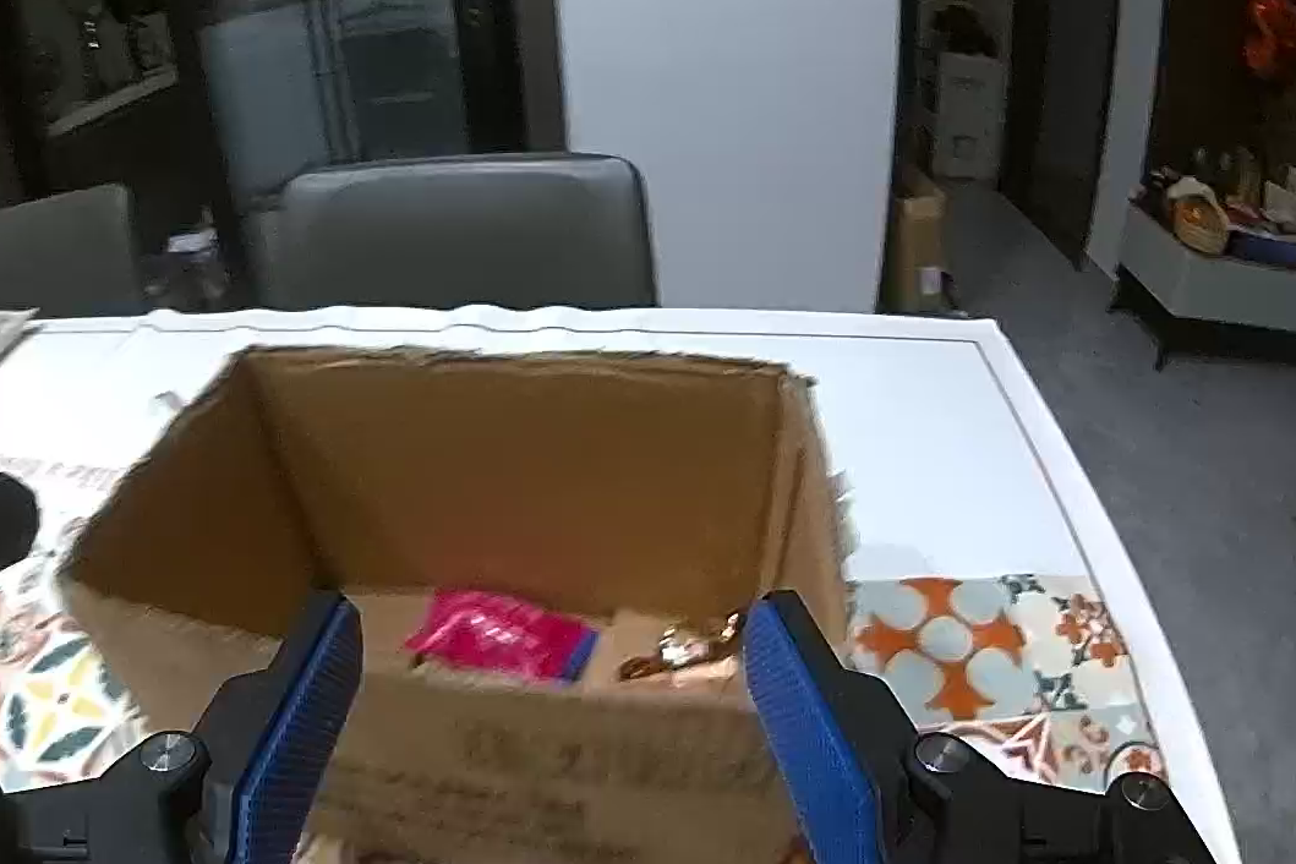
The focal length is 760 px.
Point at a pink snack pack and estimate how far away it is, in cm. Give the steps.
Position in the image: (491, 630)
Opposite edges: (425, 621), (593, 648)
Span in pixels = √((593 - 425)² + (648 - 621)²) = 170 px
Real span ≈ 7.6 cm
Depth = focal length · real span / span in pixels = 760 · 7.6 / 170 = 34.0 cm
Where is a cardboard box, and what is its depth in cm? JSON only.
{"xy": [634, 493], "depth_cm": 30.7}
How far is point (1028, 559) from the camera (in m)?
0.36
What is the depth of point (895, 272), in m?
1.37
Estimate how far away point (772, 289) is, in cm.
141.0
